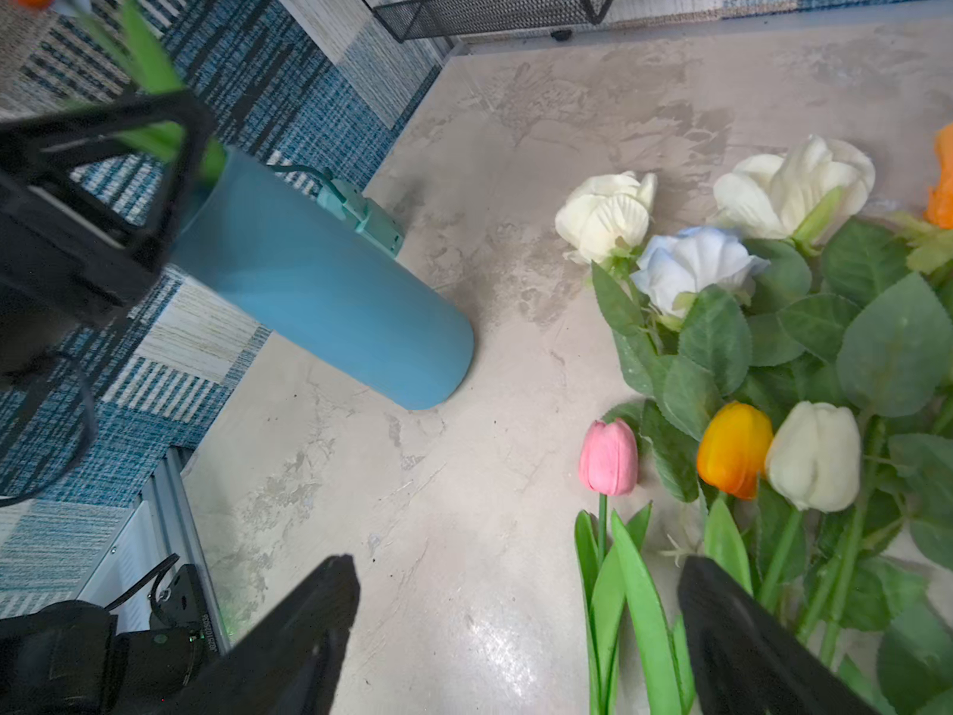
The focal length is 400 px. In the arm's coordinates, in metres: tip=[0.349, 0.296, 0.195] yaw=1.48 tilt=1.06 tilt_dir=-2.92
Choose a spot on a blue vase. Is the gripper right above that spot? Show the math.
Blue vase: at (258, 244)
Going straight down, the gripper lands at: (653, 593)
Gap right in the image ≈ -0.158 m
Gap up in the image ≈ 0.157 m
Image right, in the arm's axes = (cos(yaw), sin(yaw)) = (cos(1.48), sin(1.48)) = (0.091, 0.996)
Image up, in the arm's axes = (-sin(yaw), cos(yaw)) = (-0.996, 0.091)
Move = gap right · image right + gap up · image up = -0.158 · (0.091, 0.996) + 0.157 · (-0.996, 0.091) = (-0.171, -0.143) m
Target = tip + move = (0.349, 0.296) + (-0.171, -0.143) = (0.178, 0.153) m
Distance to move = √((-0.171)² + (-0.143)²) = 0.223 m
Lined up (within 0.02 m)? 0.223 ≥ 0.02, so no
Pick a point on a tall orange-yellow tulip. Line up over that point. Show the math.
Tall orange-yellow tulip: at (739, 433)
Going straight down, the gripper lands at: (653, 593)
Gap right in the image ≈ 0.057 m
Gap up in the image ≈ 0.067 m
Image right, in the arm's axes = (cos(yaw), sin(yaw)) = (cos(1.48), sin(1.48)) = (0.091, 0.996)
Image up, in the arm's axes = (-sin(yaw), cos(yaw)) = (-0.996, 0.091)
Move = gap right · image right + gap up · image up = 0.057 · (0.091, 0.996) + 0.067 · (-0.996, 0.091) = (-0.062, 0.063) m
Target = tip + move = (0.349, 0.296) + (-0.062, 0.063) = (0.287, 0.359) m
Distance to move = √((-0.062)² + 0.063²) = 0.088 m
Lined up already (within 0.02 m)? 0.088 ≥ 0.02, so no
